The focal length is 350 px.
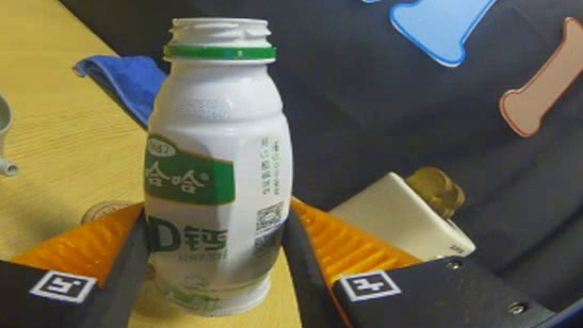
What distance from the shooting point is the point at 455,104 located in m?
0.562

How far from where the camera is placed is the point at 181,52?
101 millimetres

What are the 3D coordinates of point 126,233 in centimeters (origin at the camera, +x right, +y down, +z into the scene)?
(-5.7, 3.1, 11.5)

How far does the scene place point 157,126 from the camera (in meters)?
0.111

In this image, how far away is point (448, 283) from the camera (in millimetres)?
86

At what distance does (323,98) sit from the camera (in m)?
0.582

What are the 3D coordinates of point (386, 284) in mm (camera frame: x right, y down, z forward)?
(27, 37, 88)

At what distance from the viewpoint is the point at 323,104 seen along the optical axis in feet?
1.918

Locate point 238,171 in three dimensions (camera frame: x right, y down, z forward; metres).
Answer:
(-0.017, 0.003, 0.114)

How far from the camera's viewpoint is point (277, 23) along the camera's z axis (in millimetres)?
561

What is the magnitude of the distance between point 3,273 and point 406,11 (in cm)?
63.4

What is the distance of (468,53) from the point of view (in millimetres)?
539

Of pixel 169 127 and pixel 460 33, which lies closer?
pixel 169 127

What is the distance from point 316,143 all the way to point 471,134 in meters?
0.287

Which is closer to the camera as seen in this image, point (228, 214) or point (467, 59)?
point (228, 214)

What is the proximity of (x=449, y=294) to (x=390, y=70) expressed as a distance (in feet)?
1.772

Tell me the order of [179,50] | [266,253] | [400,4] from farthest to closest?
[400,4] → [266,253] → [179,50]

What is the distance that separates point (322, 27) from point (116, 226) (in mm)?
539

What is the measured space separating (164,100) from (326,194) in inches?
20.77

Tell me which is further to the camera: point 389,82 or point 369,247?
point 389,82

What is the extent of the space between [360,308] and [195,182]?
6.9cm

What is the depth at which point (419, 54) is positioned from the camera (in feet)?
1.802

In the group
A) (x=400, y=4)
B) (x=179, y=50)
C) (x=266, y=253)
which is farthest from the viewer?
(x=400, y=4)
